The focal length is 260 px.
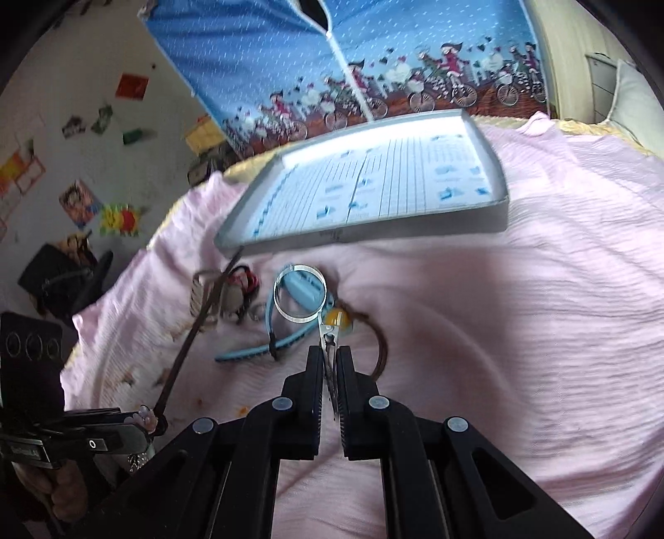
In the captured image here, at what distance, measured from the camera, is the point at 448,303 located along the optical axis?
0.164m

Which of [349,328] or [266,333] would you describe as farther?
[266,333]

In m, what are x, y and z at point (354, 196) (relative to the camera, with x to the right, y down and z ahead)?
(0.032, -0.112, 0.296)

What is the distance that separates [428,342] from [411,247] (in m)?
0.091

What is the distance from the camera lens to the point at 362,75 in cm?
69.1

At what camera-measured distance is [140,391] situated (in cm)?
19.6

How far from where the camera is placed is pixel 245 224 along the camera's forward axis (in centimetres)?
37.3

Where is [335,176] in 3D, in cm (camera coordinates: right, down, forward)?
(1.0, -16.2, 34.4)

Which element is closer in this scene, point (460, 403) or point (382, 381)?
point (460, 403)

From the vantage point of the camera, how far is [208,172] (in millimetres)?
1229

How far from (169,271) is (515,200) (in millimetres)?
465

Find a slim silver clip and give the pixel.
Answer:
[328,339]

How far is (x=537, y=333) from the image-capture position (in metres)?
0.120

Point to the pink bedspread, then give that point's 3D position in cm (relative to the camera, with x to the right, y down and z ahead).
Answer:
(519, 331), at (12.2, 2.7, 12.7)

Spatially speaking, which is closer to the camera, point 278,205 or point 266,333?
point 266,333

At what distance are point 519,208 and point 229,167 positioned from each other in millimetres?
1469

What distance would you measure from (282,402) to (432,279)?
152mm

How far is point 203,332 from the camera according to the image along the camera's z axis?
269 mm

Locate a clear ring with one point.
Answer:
(299, 293)

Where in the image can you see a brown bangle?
(380, 343)

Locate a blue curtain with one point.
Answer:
[373,49]

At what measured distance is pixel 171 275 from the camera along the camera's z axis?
0.343m

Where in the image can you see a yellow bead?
[335, 320]
